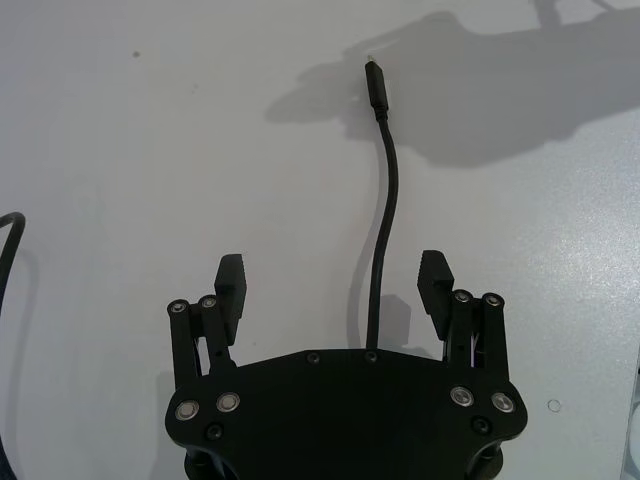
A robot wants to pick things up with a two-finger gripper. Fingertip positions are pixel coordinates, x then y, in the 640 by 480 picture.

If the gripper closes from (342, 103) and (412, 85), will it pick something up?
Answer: Yes

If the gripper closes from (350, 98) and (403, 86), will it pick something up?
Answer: Yes

